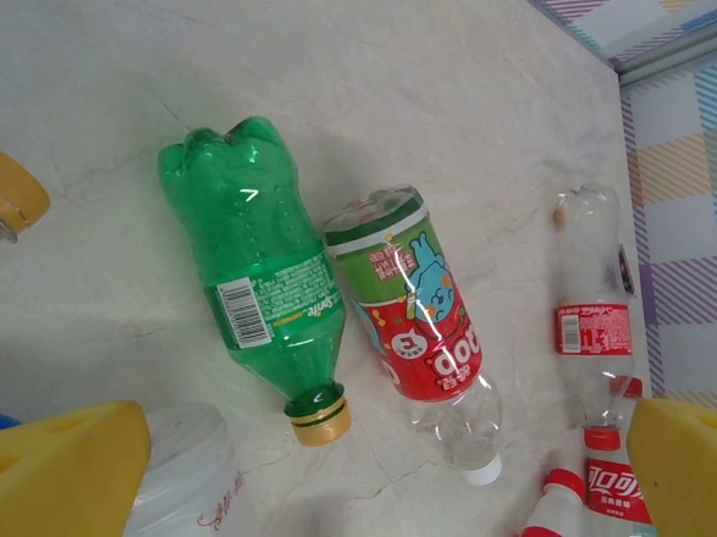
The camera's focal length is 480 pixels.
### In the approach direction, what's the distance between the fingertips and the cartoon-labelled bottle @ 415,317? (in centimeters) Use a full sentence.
Along the gripper's pointing direction, the cartoon-labelled bottle @ 415,317 lies ahead of the fingertips by 15.1 cm.

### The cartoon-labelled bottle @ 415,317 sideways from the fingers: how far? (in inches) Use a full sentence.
Measured sideways from the fingers, the position of the cartoon-labelled bottle @ 415,317 is 0.7 in to the right.

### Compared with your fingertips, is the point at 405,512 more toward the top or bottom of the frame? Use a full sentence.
The point at 405,512 is closer to the bottom edge than the fingertips.

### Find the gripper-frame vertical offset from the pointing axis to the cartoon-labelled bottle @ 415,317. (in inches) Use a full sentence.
The up/down move of the end effector in its own frame that lines it up with the cartoon-labelled bottle @ 415,317 is 3.1 in down.

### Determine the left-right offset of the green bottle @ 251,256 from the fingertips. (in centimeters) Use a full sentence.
Seen from the wrist camera, the green bottle @ 251,256 is offset from the fingertips by 5.9 cm to the left.

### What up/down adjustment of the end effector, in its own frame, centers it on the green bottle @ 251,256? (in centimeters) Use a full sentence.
The up/down offset of the green bottle @ 251,256 from the tool axis, in the gripper's own frame, is 2.4 cm down.

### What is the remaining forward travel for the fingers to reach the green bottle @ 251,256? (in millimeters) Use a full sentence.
Projected onto the approach axis, the distance from the fingertips to the green bottle @ 251,256 comes to 119 mm.

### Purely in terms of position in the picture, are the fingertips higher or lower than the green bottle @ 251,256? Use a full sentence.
The fingertips are lower in the picture.

